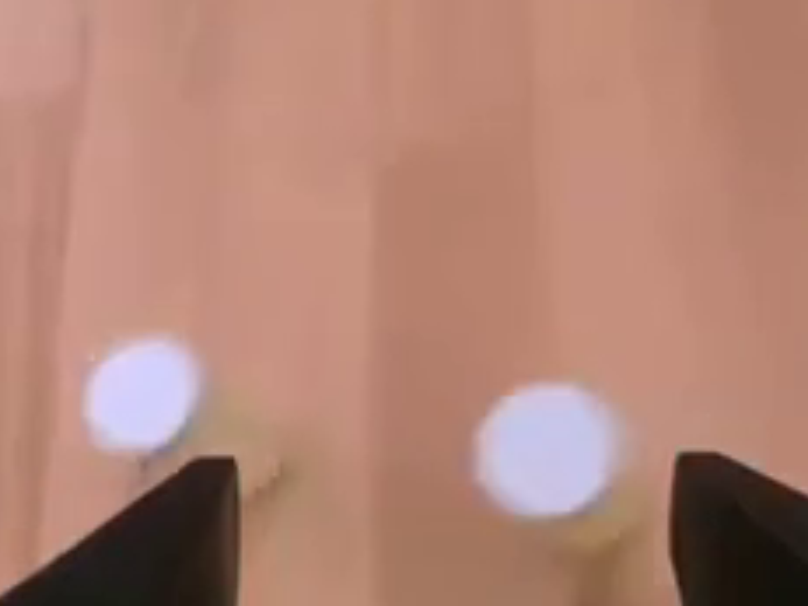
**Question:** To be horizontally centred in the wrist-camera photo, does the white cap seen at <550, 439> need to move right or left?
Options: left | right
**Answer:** left

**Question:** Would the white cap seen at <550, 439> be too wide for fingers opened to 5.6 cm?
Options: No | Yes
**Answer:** No

